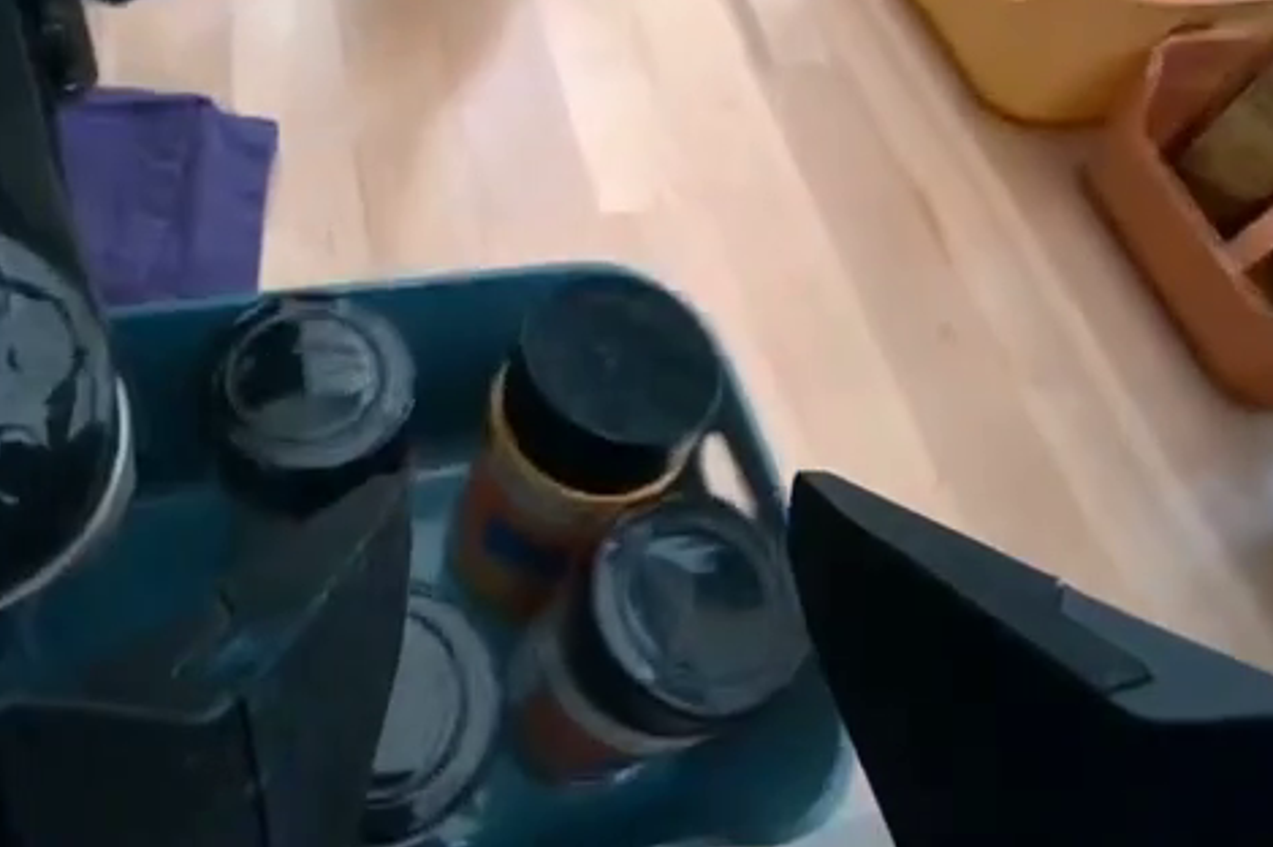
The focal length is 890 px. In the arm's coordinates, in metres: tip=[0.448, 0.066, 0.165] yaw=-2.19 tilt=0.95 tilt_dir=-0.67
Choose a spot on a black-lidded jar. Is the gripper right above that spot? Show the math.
Black-lidded jar: at (682, 625)
Going straight down, the gripper lands at: (527, 718)
Offset right in the image ≈ 0.025 m
Offset up in the image ≈ 0.006 m
Image right, in the arm's axes = (cos(yaw), sin(yaw)) = (cos(-2.19), sin(-2.19)) = (-0.580, -0.814)
Image up, in the arm's axes = (-sin(yaw), cos(yaw)) = (0.814, -0.580)
Move = offset right × image right + offset up × image up = 0.025 × (-0.580, -0.814) + 0.006 × (0.814, -0.580) = (-0.010, -0.024) m
Target = tip + move = (0.448, 0.066) + (-0.010, -0.024) = (0.438, 0.042) m
Distance to move = √((-0.010)² + (-0.024)²) = 0.026 m
Lined up (within 0.02 m)? 0.026 ≥ 0.02, so no
